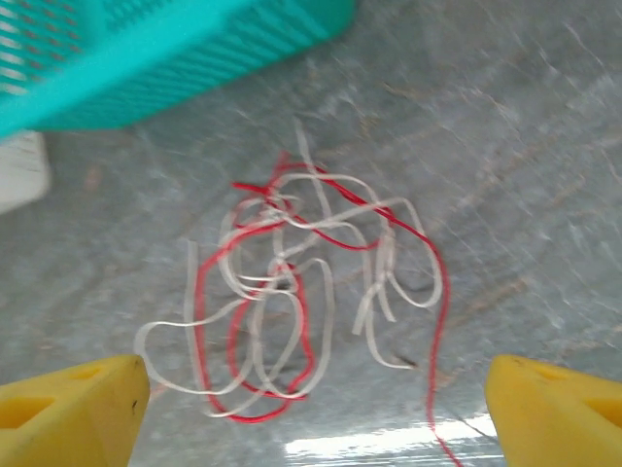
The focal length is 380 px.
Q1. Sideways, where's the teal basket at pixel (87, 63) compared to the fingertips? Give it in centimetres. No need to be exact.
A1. Left by 9 centimetres.

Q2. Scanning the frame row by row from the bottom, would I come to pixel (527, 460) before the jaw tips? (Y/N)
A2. Y.

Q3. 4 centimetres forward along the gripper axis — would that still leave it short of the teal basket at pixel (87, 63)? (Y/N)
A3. Y.

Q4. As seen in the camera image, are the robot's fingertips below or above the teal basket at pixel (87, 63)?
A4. Below.

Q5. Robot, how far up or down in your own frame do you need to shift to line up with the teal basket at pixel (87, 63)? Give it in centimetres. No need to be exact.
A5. Up by 7 centimetres.

